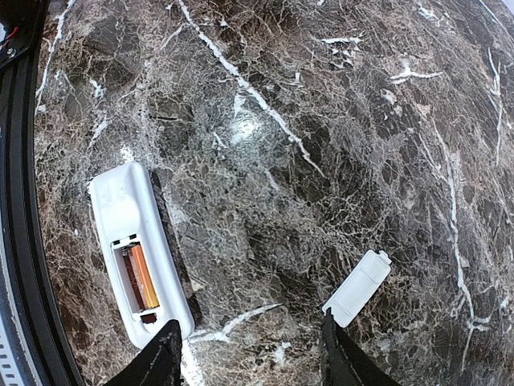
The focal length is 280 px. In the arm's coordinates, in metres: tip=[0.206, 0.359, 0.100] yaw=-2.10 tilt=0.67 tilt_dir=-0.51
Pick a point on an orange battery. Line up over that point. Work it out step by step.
Orange battery: at (148, 291)
Going straight down, the gripper lands at: (252, 297)
Gap right in the image ≈ -0.068 m
Gap up in the image ≈ 0.004 m
Image right, in the arm's axes = (cos(yaw), sin(yaw)) = (cos(-2.10), sin(-2.10)) = (-0.505, -0.863)
Image up, in the arm's axes = (-sin(yaw), cos(yaw)) = (0.863, -0.505)
Move = gap right × image right + gap up × image up = -0.068 × (-0.505, -0.863) + 0.004 × (0.863, -0.505) = (0.038, 0.057) m
Target = tip + move = (0.206, 0.359) + (0.038, 0.057) = (0.244, 0.416) m
Distance to move = √(0.038² + 0.057²) = 0.069 m
Lined up before moving (within 0.02 m)? 0.069 ≥ 0.02, so no
